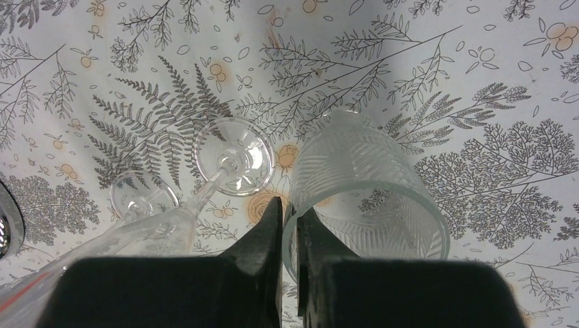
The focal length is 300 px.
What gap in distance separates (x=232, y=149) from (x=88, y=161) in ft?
0.462

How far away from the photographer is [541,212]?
220 millimetres

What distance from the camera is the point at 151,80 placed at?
22.5 cm

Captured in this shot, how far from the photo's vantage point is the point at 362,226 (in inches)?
9.34

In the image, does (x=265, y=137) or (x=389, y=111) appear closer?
(x=389, y=111)

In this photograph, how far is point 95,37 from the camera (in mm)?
218

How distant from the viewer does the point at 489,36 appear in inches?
7.05

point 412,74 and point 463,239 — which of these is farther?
point 463,239

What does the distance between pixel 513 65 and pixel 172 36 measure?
0.747 ft

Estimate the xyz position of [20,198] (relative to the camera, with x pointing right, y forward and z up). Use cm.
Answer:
(-27.8, 29.9, -3.2)

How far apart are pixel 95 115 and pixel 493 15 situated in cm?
29.8

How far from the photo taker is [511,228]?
0.750 feet

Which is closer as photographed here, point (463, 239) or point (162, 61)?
point (162, 61)

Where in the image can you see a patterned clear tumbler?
[369,178]

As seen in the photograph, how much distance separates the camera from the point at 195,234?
28.2 centimetres

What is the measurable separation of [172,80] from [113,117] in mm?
66

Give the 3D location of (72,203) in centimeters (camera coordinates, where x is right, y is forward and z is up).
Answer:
(-22.0, 29.1, -3.6)

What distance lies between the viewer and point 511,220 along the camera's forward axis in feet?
0.741
